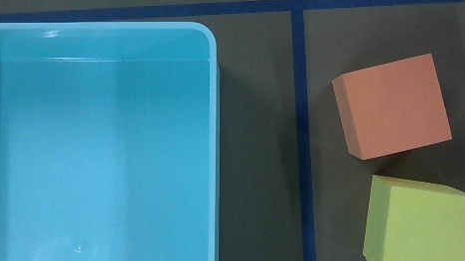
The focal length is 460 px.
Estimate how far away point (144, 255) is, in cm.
37.2
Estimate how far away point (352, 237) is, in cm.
37.1
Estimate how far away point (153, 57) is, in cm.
37.1
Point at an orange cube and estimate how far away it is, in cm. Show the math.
Position in the image: (390, 106)
Endpoints: (381, 64), (401, 150)
Span in the image = sqrt((401 - 381)^2 + (150 - 64)^2) = 88 px
Physical span ≈ 6.1 cm
Depth = focal length * physical span / span in the image = 460 * 6.1 / 88 = 31.9 cm
